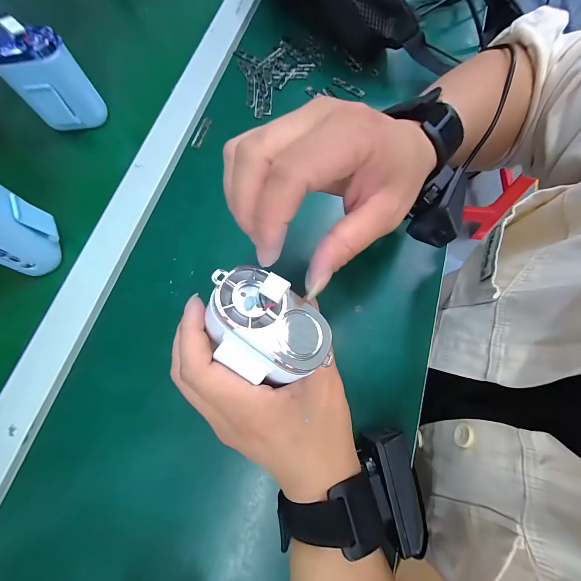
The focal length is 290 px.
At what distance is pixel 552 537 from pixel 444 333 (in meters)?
0.131

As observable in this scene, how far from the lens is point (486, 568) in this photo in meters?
0.148

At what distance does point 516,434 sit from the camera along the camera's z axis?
16.9cm

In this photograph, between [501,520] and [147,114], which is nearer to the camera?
[501,520]

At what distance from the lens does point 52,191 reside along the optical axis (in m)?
0.361

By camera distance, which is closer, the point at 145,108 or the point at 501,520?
the point at 501,520

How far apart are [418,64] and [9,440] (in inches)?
21.11

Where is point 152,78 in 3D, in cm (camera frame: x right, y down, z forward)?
(-31.4, -48.5, 65.6)

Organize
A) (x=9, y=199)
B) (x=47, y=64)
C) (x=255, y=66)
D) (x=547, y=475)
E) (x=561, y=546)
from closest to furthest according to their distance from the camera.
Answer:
(x=561, y=546) → (x=547, y=475) → (x=9, y=199) → (x=47, y=64) → (x=255, y=66)

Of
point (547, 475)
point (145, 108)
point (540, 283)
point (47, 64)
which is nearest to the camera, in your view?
point (547, 475)

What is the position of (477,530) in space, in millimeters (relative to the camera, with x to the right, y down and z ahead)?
(107, 138, 165)

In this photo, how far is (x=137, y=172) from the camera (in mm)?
309

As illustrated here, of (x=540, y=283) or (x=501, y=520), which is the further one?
(x=540, y=283)

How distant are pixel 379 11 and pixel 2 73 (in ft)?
1.233

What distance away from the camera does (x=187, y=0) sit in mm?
493

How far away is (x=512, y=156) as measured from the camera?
0.271 meters

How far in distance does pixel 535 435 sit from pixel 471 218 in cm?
101.4

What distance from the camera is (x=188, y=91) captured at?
1.133 ft

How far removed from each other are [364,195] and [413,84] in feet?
0.962

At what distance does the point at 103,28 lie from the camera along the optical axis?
0.616 meters

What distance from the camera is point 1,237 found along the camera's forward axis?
228mm

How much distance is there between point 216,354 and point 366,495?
122mm

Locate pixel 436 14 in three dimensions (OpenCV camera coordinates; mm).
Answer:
(197, -372, 388)
